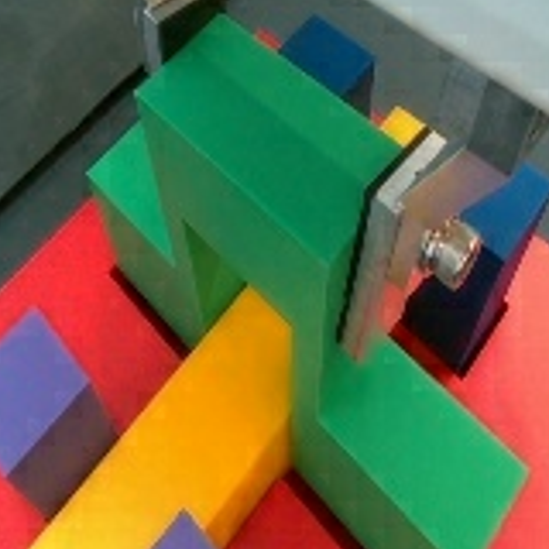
depth from camera for the point at (488,36)
Answer in cm. No need to be exact. Digits only.
=> 7
depth from camera for the point at (296,235)
Answer in cm. No need to be exact. Digits only.
=> 12
depth from camera for the point at (523,217)
Answer in cm. No need to be exact. Digits only.
=> 17
